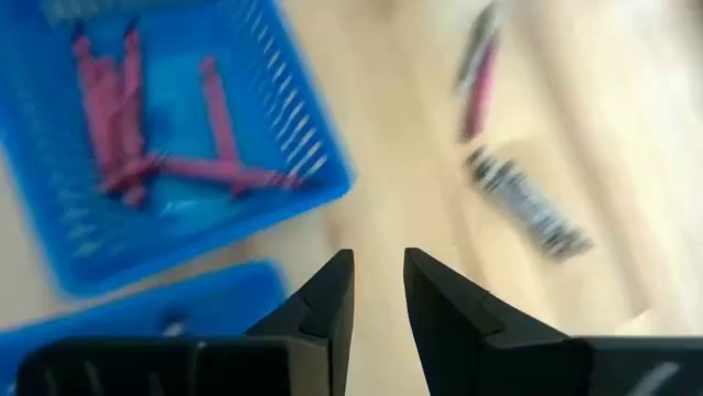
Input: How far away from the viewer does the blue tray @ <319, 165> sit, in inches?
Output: About 6.6 inches.
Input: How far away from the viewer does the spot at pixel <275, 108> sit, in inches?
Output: About 7.5 inches.
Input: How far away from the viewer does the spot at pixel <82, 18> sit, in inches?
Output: About 7.2 inches.
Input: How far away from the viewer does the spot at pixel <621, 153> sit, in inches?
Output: About 11.7 inches.
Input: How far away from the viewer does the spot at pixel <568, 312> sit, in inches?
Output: About 9.6 inches.
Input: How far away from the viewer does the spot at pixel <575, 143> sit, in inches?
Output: About 11.1 inches.
